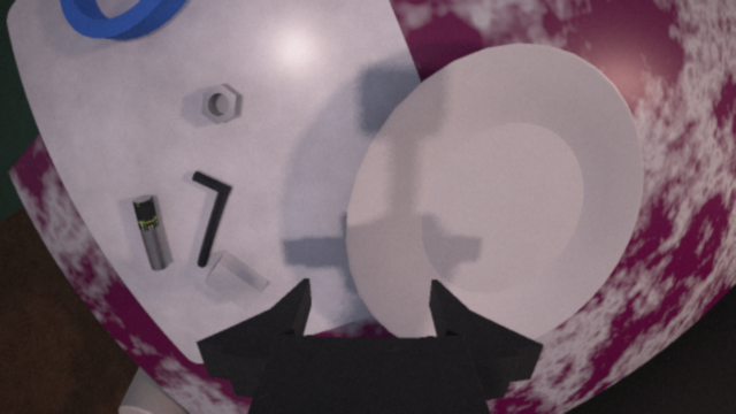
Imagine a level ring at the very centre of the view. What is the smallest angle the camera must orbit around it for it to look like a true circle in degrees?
roughly 24°
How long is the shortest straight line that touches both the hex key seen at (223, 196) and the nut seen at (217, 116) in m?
roughly 0.03 metres
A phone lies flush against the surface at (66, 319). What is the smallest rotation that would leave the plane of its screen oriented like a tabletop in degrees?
roughly 90°
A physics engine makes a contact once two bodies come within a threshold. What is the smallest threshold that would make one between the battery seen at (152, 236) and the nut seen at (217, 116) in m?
roughly 0.07 metres
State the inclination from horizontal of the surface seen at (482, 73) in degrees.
roughly 28°
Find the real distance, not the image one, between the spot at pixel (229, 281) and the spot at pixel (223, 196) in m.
roughly 0.05 metres
